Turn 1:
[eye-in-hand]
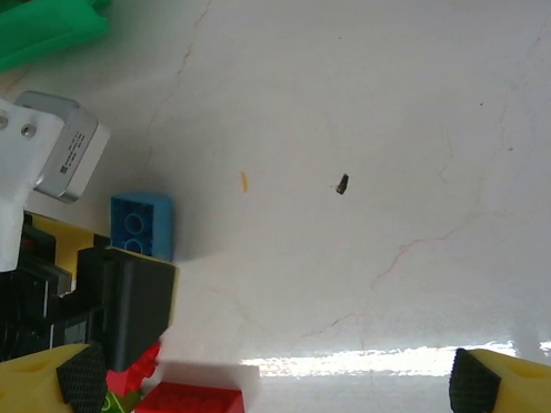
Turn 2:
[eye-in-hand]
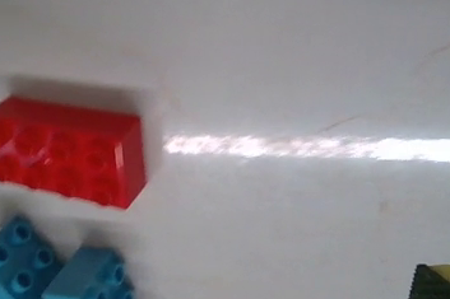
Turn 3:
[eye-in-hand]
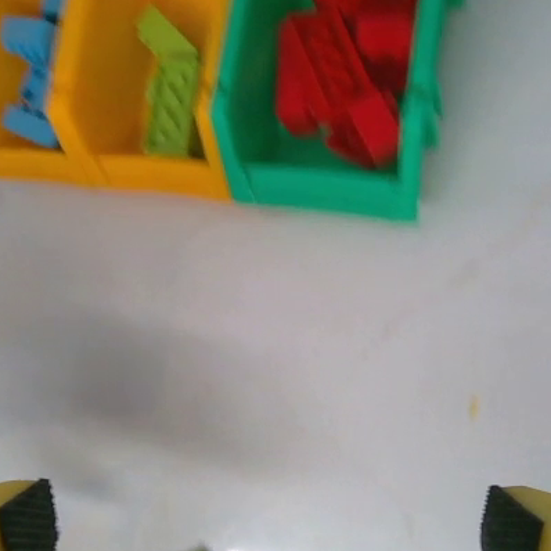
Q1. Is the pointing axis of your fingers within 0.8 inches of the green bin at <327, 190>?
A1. no

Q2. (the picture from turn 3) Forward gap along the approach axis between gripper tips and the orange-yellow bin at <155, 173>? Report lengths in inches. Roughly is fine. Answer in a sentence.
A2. Only counting the approach direction, the orange-yellow bin at <155, 173> is forward of the fingertip plane by 12 inches.

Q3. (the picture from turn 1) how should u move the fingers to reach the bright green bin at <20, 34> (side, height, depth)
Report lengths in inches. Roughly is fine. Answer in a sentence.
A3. The gripper-frame move from the fingertips to the bright green bin at <20, 34> is 6 inches to the left, 2 inches up and 8 inches forward.

